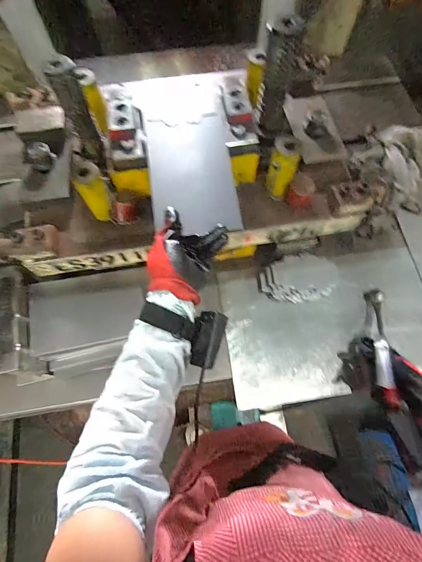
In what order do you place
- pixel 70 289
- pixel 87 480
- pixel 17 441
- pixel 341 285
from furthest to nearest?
1. pixel 17 441
2. pixel 341 285
3. pixel 70 289
4. pixel 87 480

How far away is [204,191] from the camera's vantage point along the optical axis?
436 millimetres

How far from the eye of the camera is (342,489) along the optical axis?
0.42 m

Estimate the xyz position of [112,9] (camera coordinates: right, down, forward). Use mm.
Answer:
(-515, -1418, 1585)

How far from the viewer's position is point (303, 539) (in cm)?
21.2

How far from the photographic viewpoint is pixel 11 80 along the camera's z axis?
791 mm

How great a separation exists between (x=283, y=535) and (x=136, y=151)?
1.567ft

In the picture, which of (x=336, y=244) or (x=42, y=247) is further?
(x=336, y=244)

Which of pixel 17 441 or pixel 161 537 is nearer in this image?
pixel 161 537

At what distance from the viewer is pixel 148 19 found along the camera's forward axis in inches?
63.14

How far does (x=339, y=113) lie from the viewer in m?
0.85

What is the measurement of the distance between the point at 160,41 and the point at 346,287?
179.0 cm

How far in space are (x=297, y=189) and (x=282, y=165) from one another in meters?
0.05

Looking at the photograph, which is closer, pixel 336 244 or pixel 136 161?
pixel 136 161

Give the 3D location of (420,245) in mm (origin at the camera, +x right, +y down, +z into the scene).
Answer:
(440, -75, 638)

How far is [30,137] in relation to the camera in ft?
1.76

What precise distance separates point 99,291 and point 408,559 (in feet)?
1.71

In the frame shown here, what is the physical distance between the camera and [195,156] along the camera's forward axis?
44.7cm

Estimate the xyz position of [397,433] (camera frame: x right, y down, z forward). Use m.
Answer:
(0.252, 0.206, 0.412)

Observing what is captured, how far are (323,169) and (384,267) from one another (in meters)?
0.24

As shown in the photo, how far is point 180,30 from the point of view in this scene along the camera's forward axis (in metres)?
1.62

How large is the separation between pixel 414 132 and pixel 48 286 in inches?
31.80

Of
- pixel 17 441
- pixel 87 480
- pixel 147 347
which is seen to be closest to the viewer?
pixel 87 480
